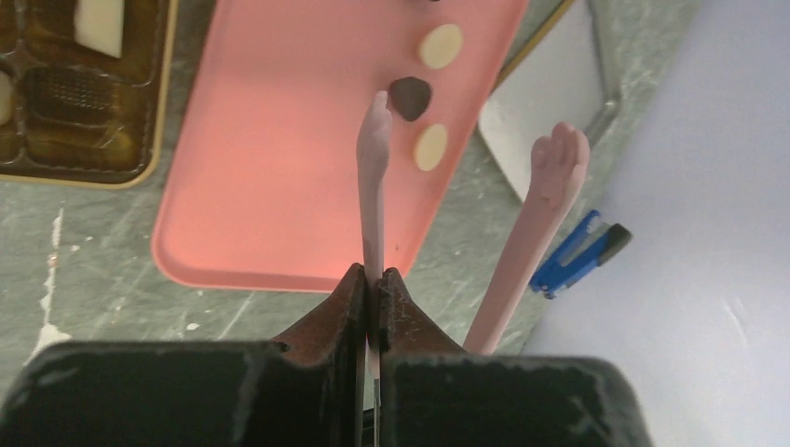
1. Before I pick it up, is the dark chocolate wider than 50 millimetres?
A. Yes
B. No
B
